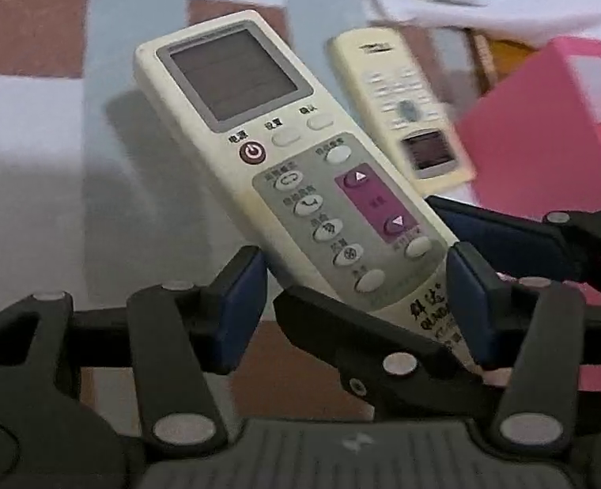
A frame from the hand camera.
Depth of pixel [156, 411] from the viewer? (Unit: millimetres) Answer: Depth: 71 mm.
does pixel [369, 46] exceed 200 mm in distance from the camera Answer: Yes
what depth is pixel [466, 28] at
(Unit: millimetres) Answer: It's roughly 427 mm from the lens.
I'd like the distance from the camera to pixel [85, 142]. (Unit: millimetres) Answer: Maybe 293 mm.
dist pixel [345, 277] to pixel [369, 46]? (Unit: millimetres) Answer: It comes to 250 mm.
Could you figure out which of pixel [149, 217] and pixel [345, 277] is farther away? Answer: The farther one is pixel [149, 217].
